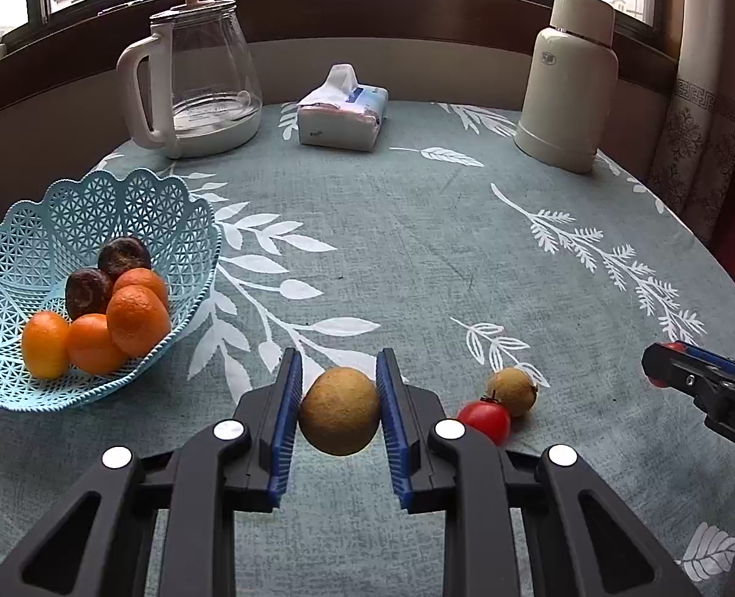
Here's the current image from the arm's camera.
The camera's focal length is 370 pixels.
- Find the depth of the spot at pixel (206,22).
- Around 30.3 centimeters.
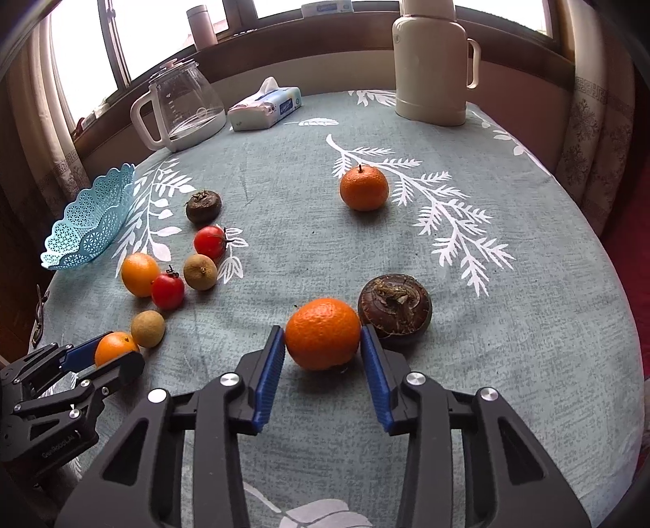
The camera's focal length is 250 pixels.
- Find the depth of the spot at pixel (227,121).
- Around 48.6 centimeters.
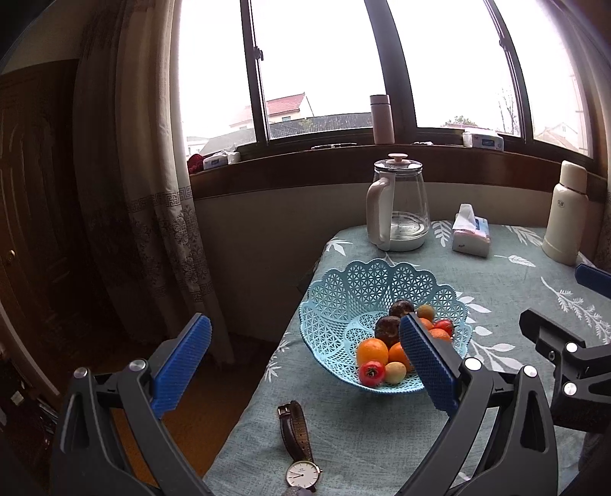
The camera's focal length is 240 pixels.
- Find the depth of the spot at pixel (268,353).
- Around 114.4 centimeters.
